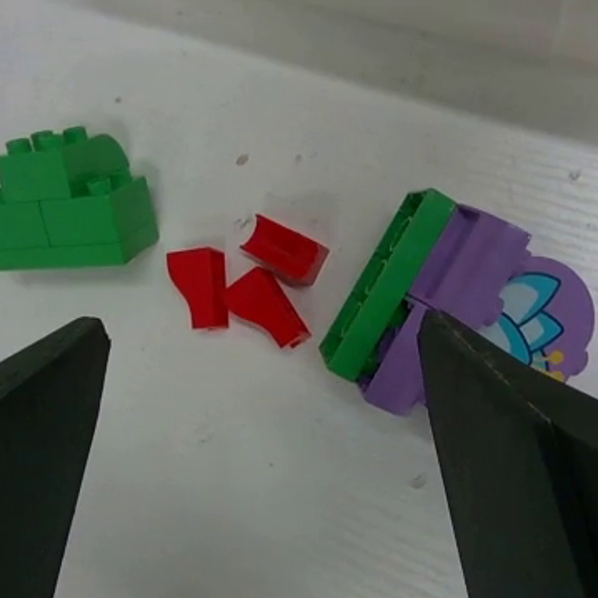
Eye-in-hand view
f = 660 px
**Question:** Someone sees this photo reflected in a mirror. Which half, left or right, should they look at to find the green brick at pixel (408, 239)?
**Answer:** left

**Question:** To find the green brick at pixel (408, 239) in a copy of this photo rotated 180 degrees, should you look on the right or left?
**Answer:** left

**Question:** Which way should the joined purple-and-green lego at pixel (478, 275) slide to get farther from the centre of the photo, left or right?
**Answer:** right

